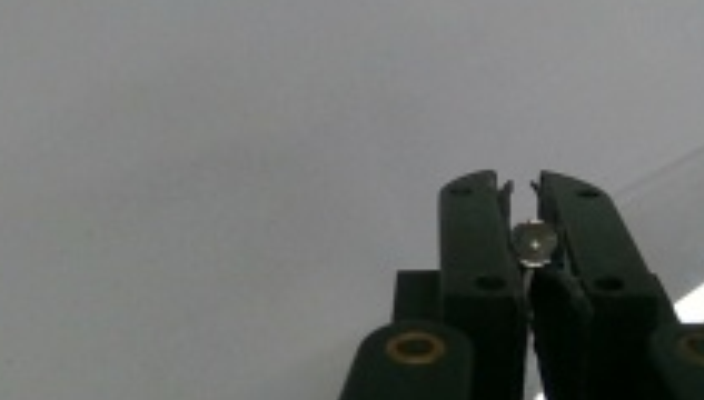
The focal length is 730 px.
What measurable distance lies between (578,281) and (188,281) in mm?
93

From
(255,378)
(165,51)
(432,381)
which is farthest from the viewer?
(165,51)

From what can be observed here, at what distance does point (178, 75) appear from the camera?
0.166m

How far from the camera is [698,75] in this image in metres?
0.160

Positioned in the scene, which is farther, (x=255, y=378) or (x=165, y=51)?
(x=165, y=51)

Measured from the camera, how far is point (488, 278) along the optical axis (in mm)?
84

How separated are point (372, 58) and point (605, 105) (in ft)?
0.178

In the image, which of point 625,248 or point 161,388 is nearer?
point 625,248

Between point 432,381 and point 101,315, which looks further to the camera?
point 101,315

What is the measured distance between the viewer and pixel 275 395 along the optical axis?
0.146 m

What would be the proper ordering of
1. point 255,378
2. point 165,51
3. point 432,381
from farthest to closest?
point 165,51
point 255,378
point 432,381

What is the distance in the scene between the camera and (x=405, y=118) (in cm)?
16.1

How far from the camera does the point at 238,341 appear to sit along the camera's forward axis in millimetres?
149

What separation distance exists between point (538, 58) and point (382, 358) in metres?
0.110

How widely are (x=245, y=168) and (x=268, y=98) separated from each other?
0.055ft

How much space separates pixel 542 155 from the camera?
157 mm

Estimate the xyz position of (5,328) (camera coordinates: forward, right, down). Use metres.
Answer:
(0.152, -0.068, 0.025)

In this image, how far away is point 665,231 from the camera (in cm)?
15.1

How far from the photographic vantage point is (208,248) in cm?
15.5

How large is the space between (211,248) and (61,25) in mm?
63

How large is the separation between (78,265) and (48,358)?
0.062 feet

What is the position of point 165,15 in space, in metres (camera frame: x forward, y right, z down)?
(0.170, -0.041, -0.042)

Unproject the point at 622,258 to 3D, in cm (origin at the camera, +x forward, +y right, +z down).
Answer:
(8.4, 3.2, 0.7)
